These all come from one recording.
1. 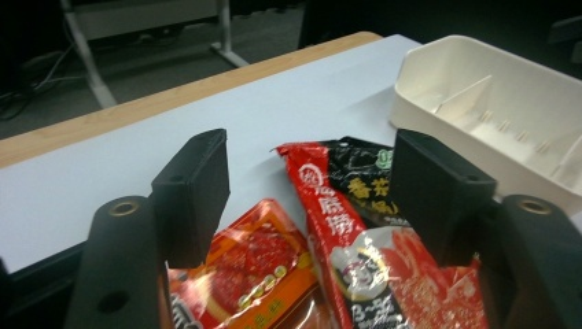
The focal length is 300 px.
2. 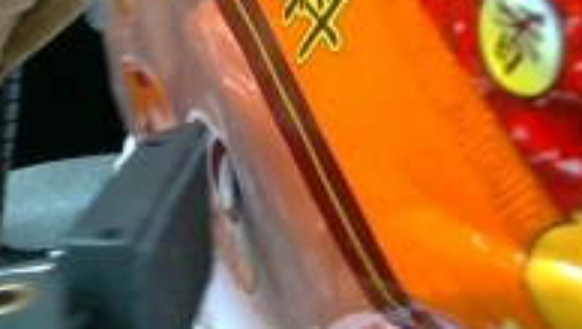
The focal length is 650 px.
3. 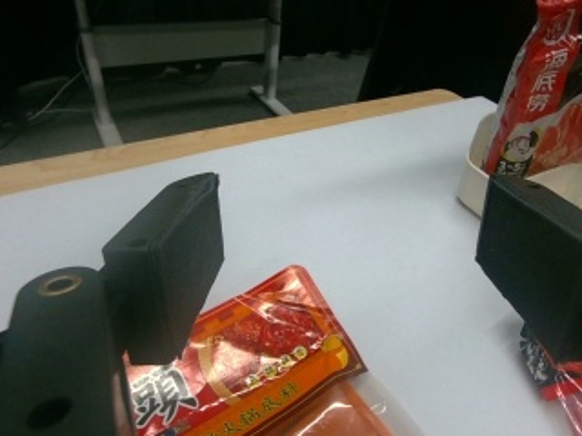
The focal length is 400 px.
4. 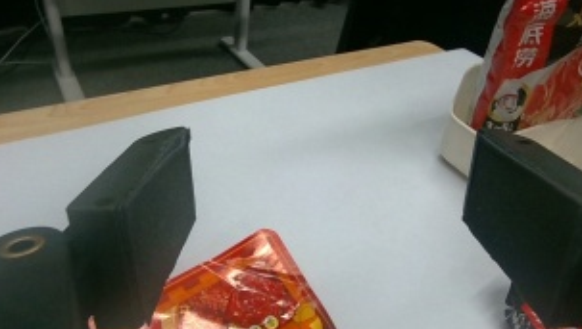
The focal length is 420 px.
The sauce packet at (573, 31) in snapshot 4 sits 327 millimetres from the camera.
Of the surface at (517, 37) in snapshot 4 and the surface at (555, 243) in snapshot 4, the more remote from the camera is the surface at (517, 37) in snapshot 4.
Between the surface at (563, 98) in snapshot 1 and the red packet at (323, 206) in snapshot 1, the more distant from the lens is the surface at (563, 98) in snapshot 1.
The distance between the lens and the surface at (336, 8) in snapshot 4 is 2737 millimetres.
